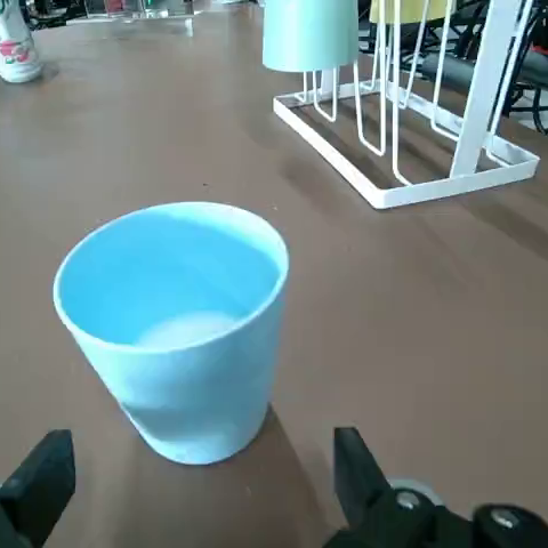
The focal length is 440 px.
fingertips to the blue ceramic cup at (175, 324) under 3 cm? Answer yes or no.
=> No
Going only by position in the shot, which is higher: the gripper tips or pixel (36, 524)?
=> The gripper tips
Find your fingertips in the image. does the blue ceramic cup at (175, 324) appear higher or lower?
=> Higher
